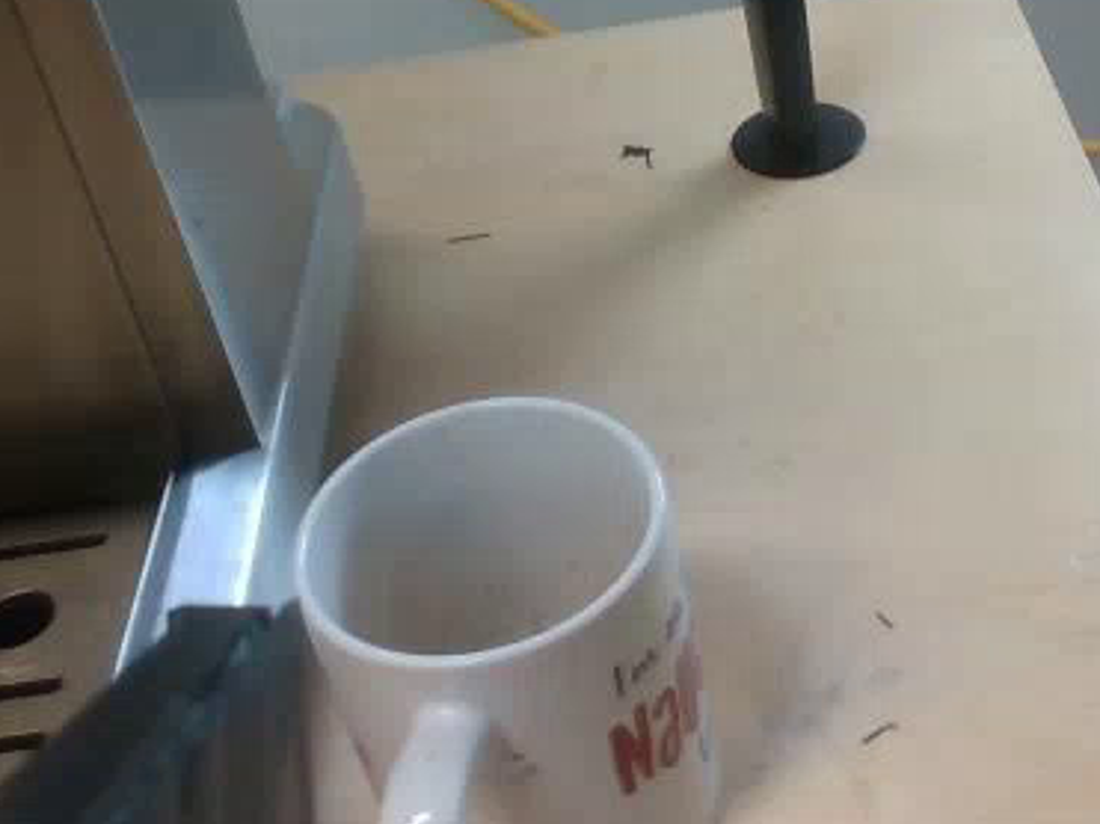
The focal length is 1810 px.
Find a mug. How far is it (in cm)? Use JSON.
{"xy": [487, 561], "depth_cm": 44.3}
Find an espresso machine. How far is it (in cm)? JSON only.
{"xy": [34, 250], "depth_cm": 45.6}
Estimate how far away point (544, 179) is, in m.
0.68
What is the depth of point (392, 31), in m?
1.27
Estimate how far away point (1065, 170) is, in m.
0.64
